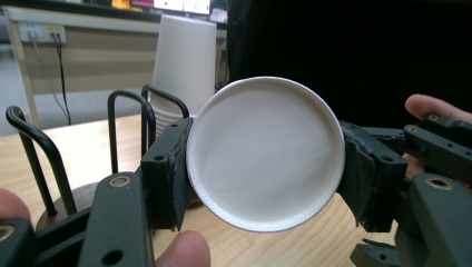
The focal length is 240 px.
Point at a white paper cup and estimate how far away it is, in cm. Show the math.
Position in the image: (266, 142)
Edge pixels: (187, 154), (343, 154)
Size in the image = 343 - 187 = 156 px
Actual size: about 5.9 cm
Distance from the camera = focal length * actual size / size in the image = 240 * 5.9 / 156 = 9.1 cm
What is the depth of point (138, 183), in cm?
6.9
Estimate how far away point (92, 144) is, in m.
0.365
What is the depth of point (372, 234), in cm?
29.0
